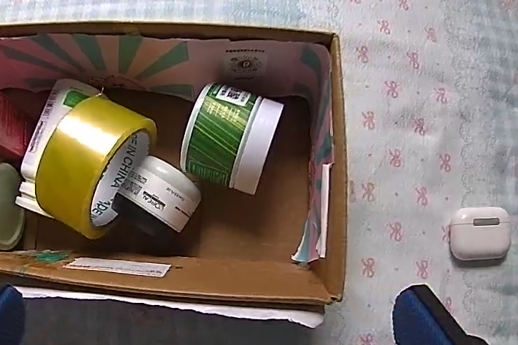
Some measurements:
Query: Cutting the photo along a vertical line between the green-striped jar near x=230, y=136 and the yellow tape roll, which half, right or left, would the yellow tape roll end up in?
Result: left
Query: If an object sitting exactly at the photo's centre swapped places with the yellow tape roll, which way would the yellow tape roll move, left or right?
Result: right
